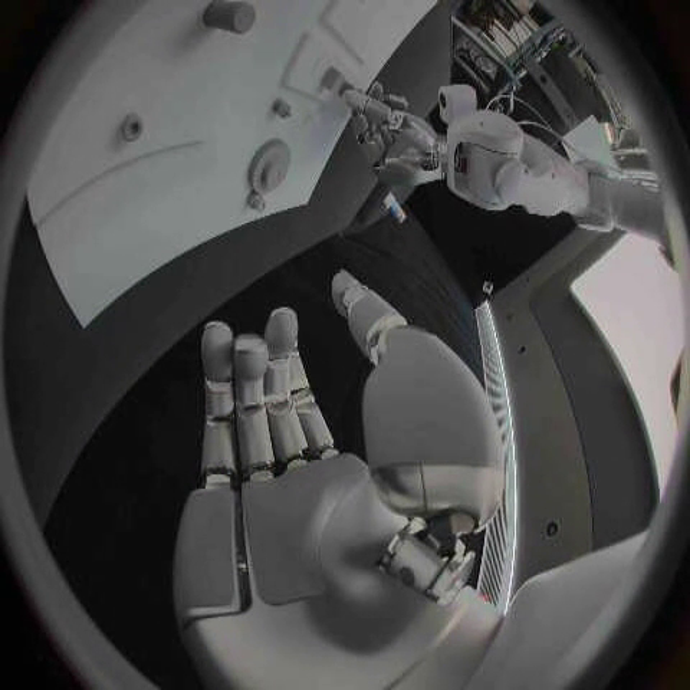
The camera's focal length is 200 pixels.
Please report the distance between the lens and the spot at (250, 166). Approx. 17.6 centimeters
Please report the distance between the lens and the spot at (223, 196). Approx. 17.5 centimeters
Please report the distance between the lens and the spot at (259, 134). Approx. 15.1 centimeters
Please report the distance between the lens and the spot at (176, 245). Approx. 15.8 centimeters
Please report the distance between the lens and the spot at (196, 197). Approx. 14.4 centimeters
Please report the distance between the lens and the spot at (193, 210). Approx. 15.1 centimeters
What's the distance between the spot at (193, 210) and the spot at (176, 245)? Approx. 3.7 centimeters
